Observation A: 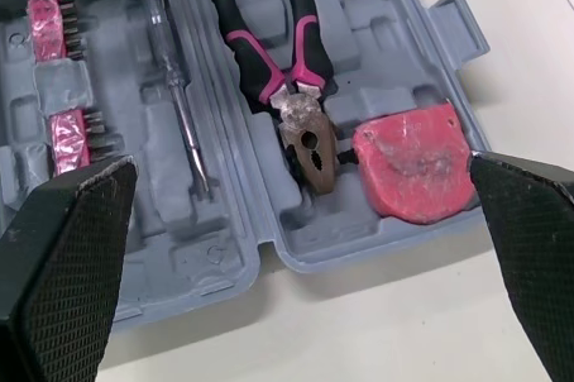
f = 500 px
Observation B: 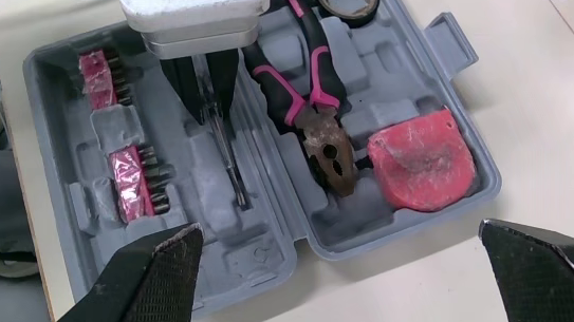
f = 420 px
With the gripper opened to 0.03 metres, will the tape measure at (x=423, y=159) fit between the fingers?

no

